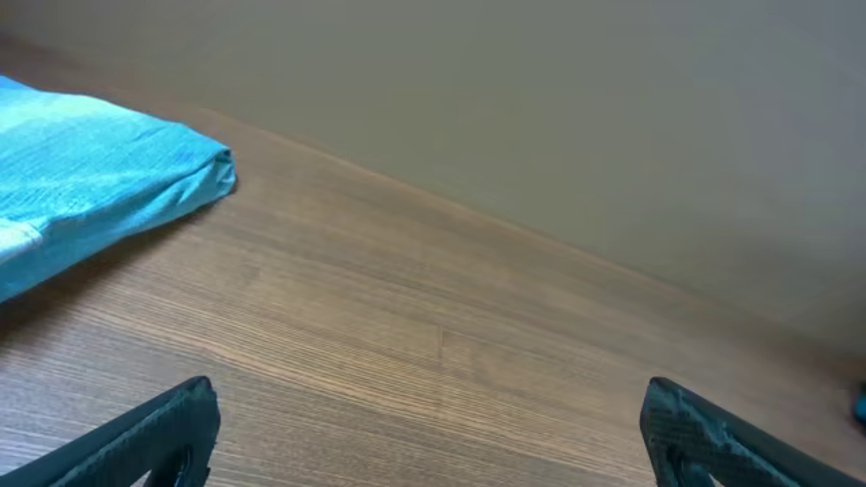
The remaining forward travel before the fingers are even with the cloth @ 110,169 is 258 mm.
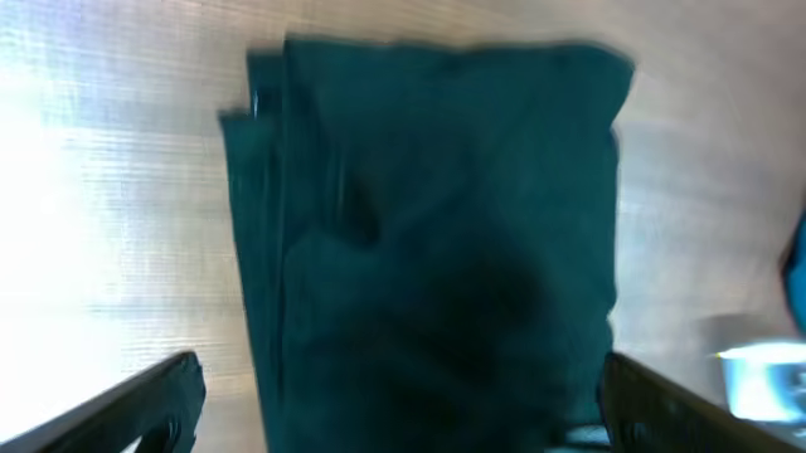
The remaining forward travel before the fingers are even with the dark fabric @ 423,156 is 179 mm.
